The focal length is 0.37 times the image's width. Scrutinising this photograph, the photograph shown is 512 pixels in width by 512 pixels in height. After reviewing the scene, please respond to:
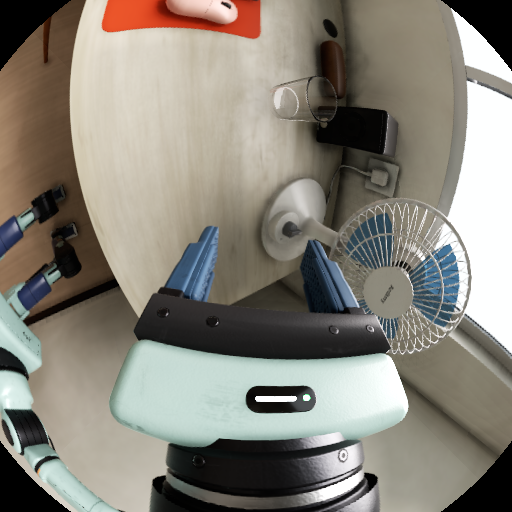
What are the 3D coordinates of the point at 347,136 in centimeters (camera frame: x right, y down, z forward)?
(17.7, -23.1, 28.8)

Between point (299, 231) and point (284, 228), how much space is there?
0.030 meters

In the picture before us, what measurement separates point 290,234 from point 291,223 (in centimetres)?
2.4

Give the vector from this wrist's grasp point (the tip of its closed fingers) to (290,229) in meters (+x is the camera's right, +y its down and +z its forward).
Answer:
(0.062, -0.045, 0.210)

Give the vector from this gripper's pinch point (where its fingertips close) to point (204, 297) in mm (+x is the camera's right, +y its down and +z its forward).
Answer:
(-36, 32, -43)

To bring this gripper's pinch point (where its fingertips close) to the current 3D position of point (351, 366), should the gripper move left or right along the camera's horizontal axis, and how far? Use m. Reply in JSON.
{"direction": "right", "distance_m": 0.026}

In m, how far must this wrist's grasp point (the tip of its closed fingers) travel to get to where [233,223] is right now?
0.200

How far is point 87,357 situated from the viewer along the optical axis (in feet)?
1.631

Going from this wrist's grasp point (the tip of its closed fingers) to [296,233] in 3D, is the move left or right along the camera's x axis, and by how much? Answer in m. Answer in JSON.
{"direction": "right", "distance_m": 0.074}

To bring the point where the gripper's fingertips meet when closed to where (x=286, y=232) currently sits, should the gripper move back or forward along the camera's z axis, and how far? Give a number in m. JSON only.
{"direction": "forward", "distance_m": 0.212}

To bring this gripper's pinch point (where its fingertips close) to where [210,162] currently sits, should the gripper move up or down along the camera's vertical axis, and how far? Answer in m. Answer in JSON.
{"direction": "up", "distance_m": 0.135}

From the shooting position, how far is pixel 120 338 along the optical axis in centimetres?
61.2

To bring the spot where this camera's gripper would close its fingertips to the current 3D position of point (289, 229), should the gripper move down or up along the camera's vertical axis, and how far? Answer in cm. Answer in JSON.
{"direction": "up", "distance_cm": 4.5}

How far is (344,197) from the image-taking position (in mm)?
500

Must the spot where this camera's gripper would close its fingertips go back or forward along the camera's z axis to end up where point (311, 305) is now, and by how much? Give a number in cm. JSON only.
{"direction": "back", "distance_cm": 3.5}

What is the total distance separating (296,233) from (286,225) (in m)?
0.025

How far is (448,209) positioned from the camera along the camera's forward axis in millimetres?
296

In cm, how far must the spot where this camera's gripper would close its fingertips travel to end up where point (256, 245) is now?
25.2

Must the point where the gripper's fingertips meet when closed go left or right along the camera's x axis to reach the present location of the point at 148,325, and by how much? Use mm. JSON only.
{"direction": "left", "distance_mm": 40}

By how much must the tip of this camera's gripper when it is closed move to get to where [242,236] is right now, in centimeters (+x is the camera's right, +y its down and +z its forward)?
(-3.1, -3.2, 21.6)
